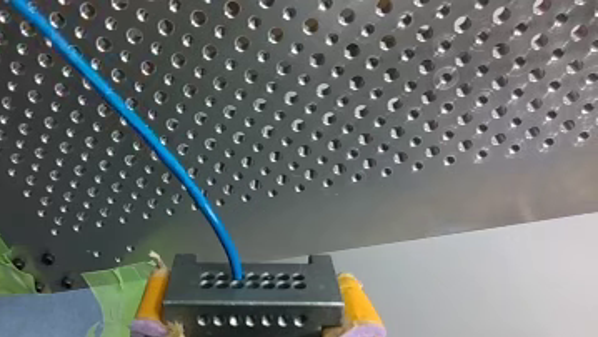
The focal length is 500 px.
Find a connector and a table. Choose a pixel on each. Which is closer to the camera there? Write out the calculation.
Connector: pixel (250, 289), depth: about 11.7 cm
Table: pixel (392, 100), depth: about 31.4 cm
Compare the depths: 11.7 < 31.4
Answer: connector
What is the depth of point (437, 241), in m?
0.402
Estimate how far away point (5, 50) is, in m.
0.306
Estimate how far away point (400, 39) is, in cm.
28.4
